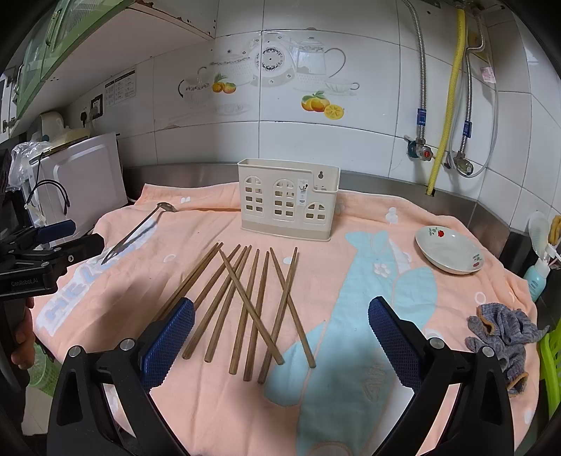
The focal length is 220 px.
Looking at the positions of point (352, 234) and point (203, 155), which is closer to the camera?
point (352, 234)

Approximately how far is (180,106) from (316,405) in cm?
67.7

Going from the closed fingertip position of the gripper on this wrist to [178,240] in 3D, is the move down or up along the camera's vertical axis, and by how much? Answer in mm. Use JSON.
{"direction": "up", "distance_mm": 33}

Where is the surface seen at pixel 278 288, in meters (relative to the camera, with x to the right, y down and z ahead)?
(-0.002, 0.074, 0.319)

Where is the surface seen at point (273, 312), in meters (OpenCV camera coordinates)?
(-0.008, 0.099, 0.280)

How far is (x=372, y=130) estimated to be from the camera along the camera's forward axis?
16.81 inches

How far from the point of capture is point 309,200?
1.285 feet

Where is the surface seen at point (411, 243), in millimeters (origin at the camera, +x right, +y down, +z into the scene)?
(302, 10, 430)

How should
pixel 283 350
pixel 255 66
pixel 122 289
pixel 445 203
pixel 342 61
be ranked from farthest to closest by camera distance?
1. pixel 445 203
2. pixel 255 66
3. pixel 342 61
4. pixel 122 289
5. pixel 283 350

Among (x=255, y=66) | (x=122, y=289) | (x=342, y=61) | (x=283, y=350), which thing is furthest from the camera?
(x=255, y=66)

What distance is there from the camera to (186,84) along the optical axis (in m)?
0.424

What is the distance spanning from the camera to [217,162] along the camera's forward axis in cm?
52.8

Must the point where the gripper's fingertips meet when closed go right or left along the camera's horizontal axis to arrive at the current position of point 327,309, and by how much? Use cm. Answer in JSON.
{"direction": "right", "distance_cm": 6.5}

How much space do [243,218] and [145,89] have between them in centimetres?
51.7

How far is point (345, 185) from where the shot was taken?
48.9 cm

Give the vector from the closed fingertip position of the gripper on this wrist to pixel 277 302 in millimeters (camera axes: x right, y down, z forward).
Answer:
(-4, 52, 166)

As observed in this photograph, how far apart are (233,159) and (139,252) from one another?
1.069ft

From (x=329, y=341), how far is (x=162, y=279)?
0.272m

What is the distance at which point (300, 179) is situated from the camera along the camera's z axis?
1.219 feet

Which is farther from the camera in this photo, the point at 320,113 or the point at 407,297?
the point at 320,113

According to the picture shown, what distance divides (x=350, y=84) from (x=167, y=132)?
19.68 inches

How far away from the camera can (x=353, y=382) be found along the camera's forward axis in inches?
7.46

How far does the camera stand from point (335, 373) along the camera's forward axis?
201mm

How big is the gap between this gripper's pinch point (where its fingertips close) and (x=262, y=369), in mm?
133

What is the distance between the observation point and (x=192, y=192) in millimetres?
553

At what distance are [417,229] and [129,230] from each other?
0.678 metres

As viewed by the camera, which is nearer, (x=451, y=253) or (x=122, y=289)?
(x=122, y=289)
